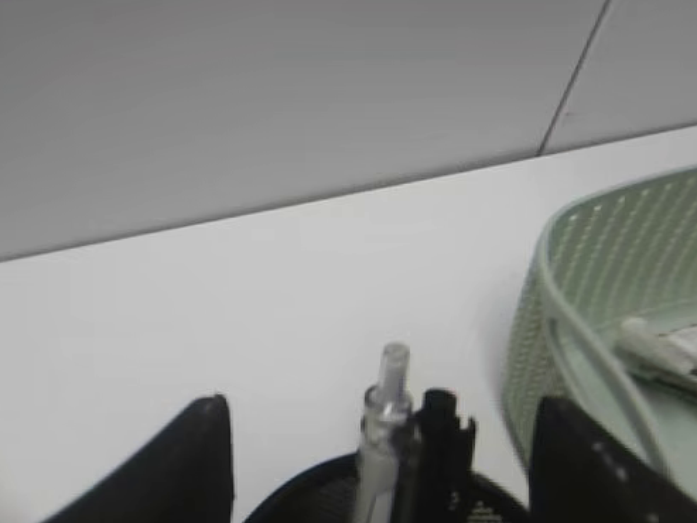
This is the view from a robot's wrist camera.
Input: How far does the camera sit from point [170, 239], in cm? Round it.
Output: 32 centimeters
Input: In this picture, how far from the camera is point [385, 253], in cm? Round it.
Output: 33 centimeters
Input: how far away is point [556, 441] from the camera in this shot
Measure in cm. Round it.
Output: 10 centimeters
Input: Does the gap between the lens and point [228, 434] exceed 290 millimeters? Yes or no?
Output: No
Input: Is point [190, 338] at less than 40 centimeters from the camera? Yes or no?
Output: Yes
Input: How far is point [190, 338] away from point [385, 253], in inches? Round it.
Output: 4 inches
